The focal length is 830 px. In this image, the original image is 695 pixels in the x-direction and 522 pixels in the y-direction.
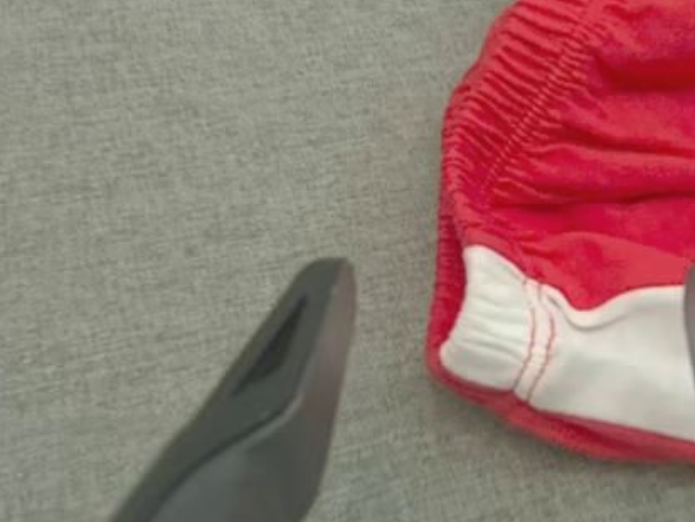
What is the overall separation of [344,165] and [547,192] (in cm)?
4.8

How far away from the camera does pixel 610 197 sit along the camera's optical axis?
0.16m

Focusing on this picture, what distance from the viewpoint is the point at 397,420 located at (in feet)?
0.50

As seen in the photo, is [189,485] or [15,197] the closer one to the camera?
[189,485]

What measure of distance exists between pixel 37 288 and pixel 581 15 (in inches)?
4.62

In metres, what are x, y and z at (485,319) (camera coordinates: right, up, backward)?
(0.022, -0.009, -0.131)

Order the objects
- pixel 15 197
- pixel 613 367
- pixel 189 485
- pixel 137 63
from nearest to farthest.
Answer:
1. pixel 189 485
2. pixel 613 367
3. pixel 15 197
4. pixel 137 63

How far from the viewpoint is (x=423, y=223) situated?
17.7 centimetres

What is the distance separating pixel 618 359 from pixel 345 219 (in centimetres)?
6.9

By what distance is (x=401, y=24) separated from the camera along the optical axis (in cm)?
21.3

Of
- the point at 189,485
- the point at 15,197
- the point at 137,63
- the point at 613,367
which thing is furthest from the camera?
the point at 137,63

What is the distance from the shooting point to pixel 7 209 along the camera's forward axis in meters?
0.18

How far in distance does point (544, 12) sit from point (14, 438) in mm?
124

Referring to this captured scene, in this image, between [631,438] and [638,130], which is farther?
[638,130]

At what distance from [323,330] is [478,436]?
0.223ft

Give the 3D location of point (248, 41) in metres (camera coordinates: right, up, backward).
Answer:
(-0.024, 0.054, -0.207)

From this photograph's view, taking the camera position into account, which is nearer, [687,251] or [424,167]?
[687,251]

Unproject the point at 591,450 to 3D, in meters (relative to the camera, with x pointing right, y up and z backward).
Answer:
(0.042, -0.033, -0.137)

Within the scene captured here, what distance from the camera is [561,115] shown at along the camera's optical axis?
15.7 centimetres

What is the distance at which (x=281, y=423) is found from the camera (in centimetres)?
8.1

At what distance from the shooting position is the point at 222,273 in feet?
0.56

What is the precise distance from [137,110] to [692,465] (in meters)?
0.14

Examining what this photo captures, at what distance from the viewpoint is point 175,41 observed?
0.681ft
